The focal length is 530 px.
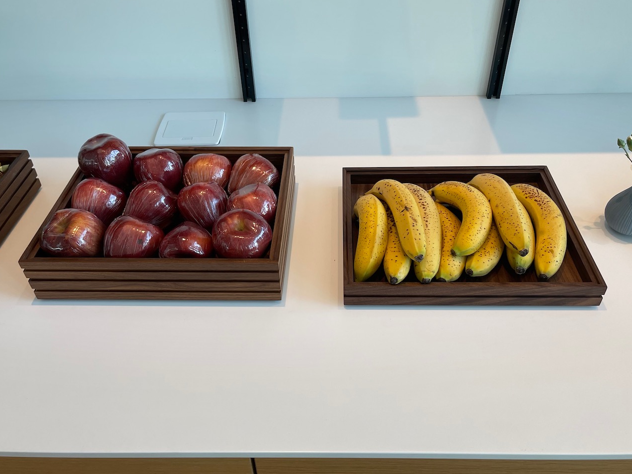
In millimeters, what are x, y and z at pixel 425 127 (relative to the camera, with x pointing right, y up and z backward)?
(298, 299, -1448)

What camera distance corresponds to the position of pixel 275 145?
1.40 m

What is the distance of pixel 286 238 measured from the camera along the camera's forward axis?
37.8 inches

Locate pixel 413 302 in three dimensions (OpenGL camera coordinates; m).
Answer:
(0.16, -0.11, -0.89)

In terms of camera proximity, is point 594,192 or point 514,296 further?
point 594,192

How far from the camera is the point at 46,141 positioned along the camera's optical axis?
1.42 metres

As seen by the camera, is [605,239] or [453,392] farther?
[605,239]

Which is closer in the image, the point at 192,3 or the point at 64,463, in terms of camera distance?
the point at 64,463

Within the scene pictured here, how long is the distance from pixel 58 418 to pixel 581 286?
816 mm

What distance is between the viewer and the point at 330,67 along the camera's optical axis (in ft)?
5.15

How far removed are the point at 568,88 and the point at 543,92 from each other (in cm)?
7

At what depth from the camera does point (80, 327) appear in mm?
879

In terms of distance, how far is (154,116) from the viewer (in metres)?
1.55

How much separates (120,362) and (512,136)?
3.58 feet

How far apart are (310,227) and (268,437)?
1.49ft

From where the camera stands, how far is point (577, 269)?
3.02ft

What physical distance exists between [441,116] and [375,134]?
8.6 inches

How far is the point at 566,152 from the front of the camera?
1294 millimetres

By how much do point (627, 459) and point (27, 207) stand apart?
3.85 ft

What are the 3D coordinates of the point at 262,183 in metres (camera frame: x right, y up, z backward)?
(-0.10, 0.10, -1.00)

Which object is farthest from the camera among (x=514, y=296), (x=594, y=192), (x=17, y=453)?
(x=594, y=192)

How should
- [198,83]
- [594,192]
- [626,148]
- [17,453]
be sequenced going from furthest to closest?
[198,83], [626,148], [594,192], [17,453]

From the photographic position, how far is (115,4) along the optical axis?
4.81 ft
